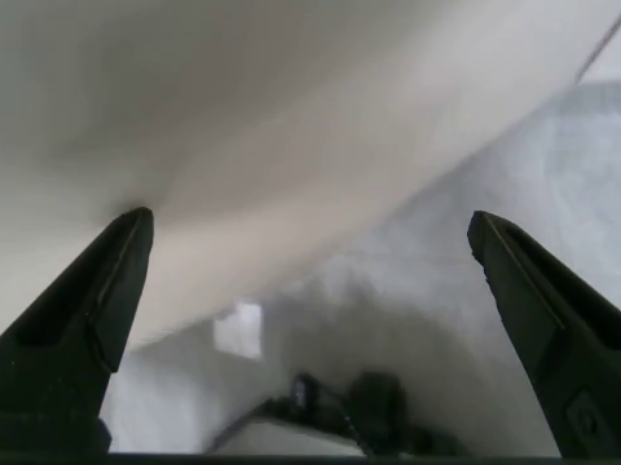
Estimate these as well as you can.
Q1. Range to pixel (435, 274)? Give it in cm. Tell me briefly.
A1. 65.6 centimeters from the camera.

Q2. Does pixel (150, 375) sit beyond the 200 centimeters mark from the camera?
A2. No.

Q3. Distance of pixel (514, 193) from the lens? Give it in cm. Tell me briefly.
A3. The camera is 60.7 centimeters from pixel (514, 193).

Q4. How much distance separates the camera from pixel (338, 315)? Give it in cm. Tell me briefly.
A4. It's 73.0 centimeters away.

